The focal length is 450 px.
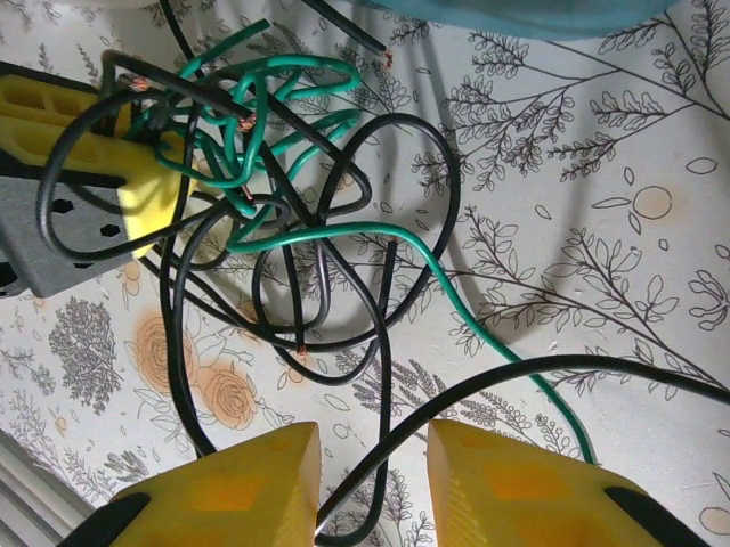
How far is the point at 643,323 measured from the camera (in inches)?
4.85

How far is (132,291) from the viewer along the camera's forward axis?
0.694 ft

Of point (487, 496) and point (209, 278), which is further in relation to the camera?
point (209, 278)

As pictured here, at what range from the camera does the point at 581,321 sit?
130 millimetres

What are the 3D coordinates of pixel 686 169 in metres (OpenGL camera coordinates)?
(0.083, 0.027, -0.115)

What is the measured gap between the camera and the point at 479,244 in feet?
0.459

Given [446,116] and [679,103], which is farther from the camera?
[446,116]

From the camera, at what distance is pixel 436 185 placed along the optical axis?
0.143 metres

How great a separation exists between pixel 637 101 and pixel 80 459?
0.306 m

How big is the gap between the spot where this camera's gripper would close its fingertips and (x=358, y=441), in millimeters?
79

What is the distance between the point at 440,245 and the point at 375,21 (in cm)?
7.7

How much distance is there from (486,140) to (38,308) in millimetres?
255

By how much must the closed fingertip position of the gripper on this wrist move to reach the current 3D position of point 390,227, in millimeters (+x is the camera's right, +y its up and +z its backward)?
(6, 49, -42)

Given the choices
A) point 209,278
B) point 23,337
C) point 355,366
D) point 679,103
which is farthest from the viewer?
point 23,337

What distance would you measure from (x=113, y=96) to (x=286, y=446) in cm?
10.5

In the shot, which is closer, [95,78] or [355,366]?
[355,366]

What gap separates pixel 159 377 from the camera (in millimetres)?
211

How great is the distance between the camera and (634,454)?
0.128 m

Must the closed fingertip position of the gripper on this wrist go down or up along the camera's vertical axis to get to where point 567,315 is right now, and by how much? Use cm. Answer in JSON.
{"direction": "up", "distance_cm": 2.3}

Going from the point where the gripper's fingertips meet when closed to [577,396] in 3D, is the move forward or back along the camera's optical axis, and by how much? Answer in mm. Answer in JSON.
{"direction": "forward", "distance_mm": 40}

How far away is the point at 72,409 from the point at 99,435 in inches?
0.97

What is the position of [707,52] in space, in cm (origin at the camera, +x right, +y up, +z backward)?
(8.5, 5.5, -11.0)

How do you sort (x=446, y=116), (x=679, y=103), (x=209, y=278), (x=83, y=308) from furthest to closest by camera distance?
(x=83, y=308)
(x=209, y=278)
(x=446, y=116)
(x=679, y=103)

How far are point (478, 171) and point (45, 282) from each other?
0.481 ft

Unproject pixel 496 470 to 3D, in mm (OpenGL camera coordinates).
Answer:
(20, -31, -70)

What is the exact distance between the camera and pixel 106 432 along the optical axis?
9.18 inches

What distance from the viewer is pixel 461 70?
13.6 centimetres
